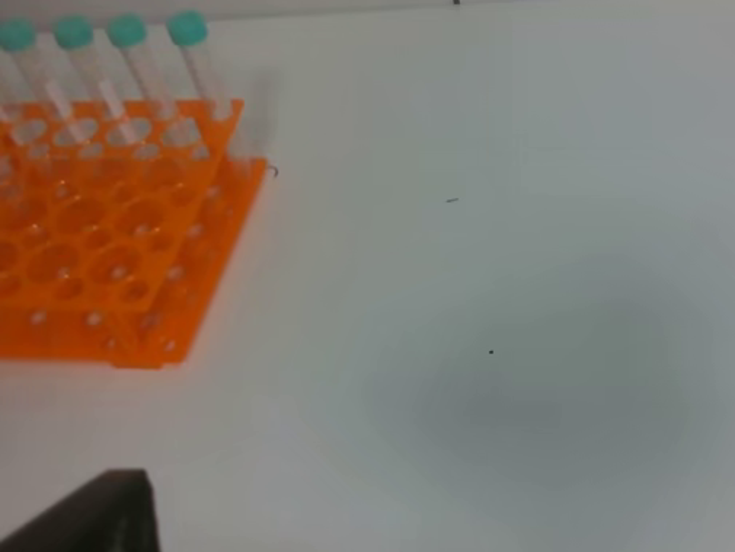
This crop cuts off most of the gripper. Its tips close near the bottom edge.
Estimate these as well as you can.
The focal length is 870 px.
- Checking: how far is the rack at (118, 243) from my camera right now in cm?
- roughly 47.5 centimetres
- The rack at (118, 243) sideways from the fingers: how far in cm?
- left: 18.8 centimetres
